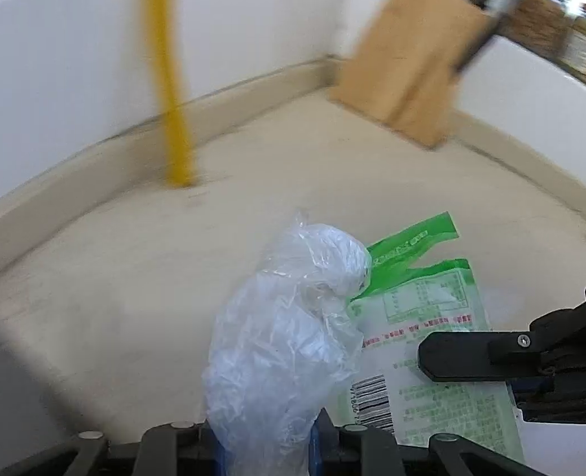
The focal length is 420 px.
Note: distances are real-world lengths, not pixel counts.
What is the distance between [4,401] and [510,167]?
26.49 inches

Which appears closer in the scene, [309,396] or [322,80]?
[309,396]

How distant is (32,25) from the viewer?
0.186m

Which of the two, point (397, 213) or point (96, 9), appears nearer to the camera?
point (96, 9)

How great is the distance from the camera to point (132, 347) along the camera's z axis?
0.210m

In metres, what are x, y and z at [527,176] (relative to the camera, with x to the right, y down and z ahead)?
(0.344, -0.102, 0.550)

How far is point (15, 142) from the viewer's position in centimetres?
21.4

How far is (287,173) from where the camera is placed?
386 millimetres

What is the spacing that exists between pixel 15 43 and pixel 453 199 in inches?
16.28

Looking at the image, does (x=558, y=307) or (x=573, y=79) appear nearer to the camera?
(x=558, y=307)

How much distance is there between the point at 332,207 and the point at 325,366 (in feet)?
0.844

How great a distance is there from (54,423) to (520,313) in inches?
17.80

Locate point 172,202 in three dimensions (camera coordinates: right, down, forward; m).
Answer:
(-0.092, -0.029, 0.316)

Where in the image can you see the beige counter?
[129, 278]

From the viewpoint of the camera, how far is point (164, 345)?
8.51 inches

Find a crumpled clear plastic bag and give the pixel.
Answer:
(283, 335)

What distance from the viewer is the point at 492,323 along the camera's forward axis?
29.0 cm

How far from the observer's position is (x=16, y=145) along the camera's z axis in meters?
0.216

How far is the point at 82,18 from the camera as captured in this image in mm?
216
